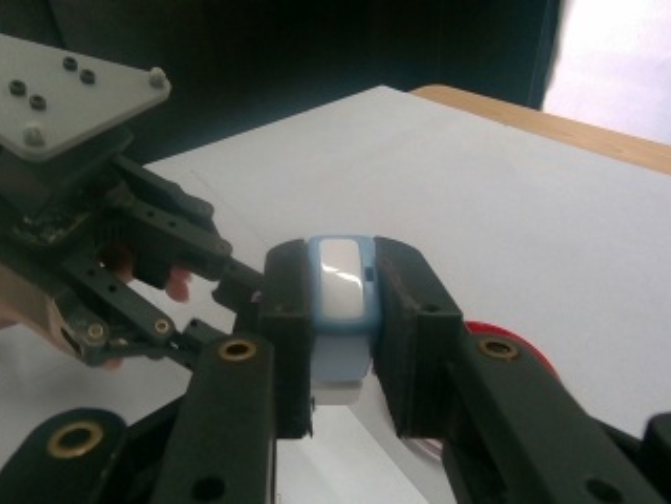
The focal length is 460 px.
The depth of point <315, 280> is 92 mm.
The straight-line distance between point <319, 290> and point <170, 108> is 1115 mm.
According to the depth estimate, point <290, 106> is 1206 mm from the camera.
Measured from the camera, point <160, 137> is 1096 mm away.
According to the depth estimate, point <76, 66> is 136 mm from the camera.
